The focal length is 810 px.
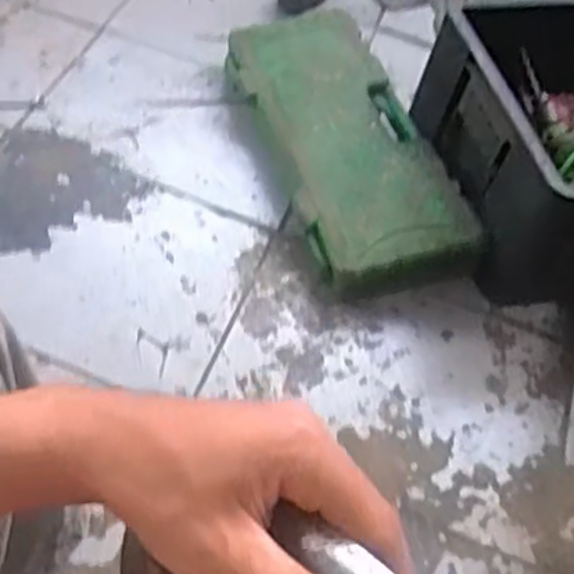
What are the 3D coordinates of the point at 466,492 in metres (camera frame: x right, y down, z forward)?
(0.191, 0.220, 0.910)

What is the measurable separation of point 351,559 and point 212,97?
1.020 metres

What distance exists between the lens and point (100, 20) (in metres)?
1.308

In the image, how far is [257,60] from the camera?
1.206m

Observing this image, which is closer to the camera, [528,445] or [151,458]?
[151,458]

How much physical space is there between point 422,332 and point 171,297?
1.025ft

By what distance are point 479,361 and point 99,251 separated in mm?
487

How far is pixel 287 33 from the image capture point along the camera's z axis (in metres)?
1.199

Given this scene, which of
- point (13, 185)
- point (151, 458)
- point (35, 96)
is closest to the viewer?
point (151, 458)

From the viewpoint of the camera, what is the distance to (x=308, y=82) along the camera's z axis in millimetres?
1187

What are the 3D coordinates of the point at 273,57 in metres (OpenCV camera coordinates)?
(-0.021, -0.348, 1.206)

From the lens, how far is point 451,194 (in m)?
1.071

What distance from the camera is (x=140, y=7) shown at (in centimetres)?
136.5

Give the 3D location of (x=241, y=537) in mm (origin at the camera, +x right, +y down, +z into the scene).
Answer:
(-16, 83, 275)

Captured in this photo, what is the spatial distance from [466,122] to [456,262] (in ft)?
0.608

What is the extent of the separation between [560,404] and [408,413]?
0.616 feet

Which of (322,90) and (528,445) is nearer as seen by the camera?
(528,445)

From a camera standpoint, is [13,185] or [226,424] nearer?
[226,424]

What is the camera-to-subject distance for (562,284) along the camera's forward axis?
1041mm

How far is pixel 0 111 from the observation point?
112.5cm

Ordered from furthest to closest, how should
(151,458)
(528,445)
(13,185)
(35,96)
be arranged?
(35,96) > (13,185) > (528,445) > (151,458)

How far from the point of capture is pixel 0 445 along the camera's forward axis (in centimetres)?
28.1

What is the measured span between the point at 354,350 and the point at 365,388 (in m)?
0.052
